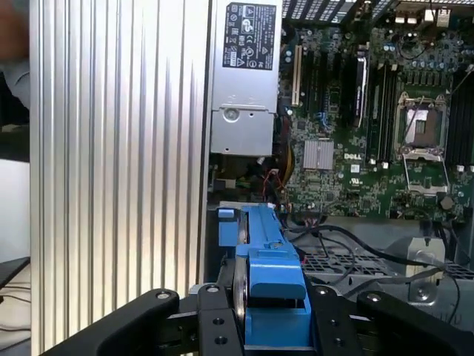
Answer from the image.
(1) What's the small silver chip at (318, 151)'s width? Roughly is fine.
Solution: Approx. 4 centimetres.
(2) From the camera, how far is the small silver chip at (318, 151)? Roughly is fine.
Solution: Approx. 43 centimetres.
